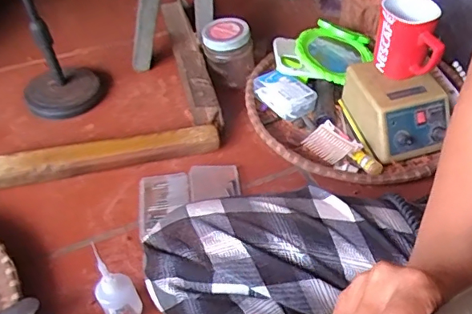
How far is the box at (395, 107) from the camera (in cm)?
70.1
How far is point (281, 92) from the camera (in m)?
0.707
